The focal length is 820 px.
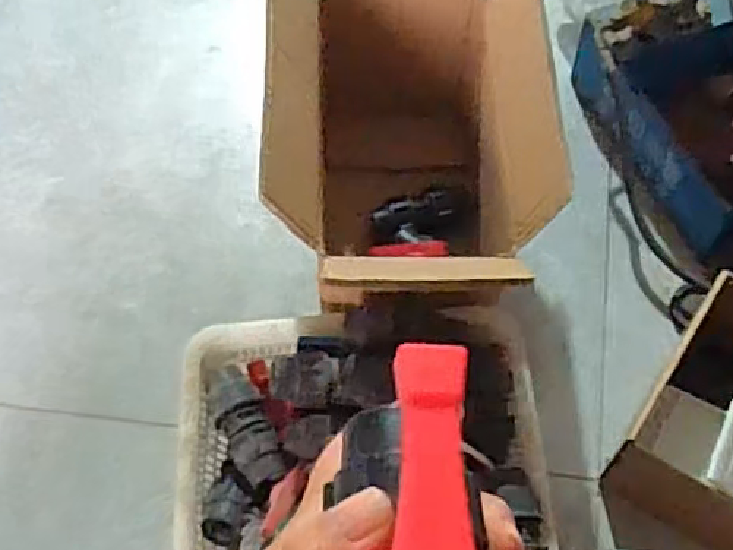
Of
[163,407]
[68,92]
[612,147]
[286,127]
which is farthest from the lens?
[68,92]

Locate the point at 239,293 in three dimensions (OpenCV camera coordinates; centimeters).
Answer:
(-14.1, 2.2, 93.6)

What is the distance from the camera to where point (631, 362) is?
2.819 ft

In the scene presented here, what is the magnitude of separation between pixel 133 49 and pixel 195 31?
84mm

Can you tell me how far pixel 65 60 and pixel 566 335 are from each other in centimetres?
74.3

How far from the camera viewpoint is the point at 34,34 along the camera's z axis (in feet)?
3.85

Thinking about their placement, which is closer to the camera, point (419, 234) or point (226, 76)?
point (419, 234)

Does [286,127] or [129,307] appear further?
[129,307]

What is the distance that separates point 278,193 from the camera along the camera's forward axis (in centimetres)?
67.6

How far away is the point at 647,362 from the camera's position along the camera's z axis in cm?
85.5

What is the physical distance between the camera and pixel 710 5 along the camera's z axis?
967 mm

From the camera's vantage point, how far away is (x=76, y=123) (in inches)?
41.21

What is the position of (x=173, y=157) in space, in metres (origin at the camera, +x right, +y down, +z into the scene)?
(-0.228, -0.138, 1.020)

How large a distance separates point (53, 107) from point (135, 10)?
207 mm

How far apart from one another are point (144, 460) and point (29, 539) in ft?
0.41

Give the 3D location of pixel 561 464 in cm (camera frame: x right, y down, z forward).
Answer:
(20.0, 19.4, 81.7)

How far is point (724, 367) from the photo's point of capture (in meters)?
0.81

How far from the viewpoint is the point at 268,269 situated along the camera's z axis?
0.96m

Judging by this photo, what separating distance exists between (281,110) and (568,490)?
45.7 centimetres

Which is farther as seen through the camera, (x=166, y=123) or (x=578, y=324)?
(x=166, y=123)

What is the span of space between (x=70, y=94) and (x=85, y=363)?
39.3 cm

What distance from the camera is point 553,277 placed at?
93.6 centimetres

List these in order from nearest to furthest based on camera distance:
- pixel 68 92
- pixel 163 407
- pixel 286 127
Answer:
pixel 286 127 < pixel 163 407 < pixel 68 92
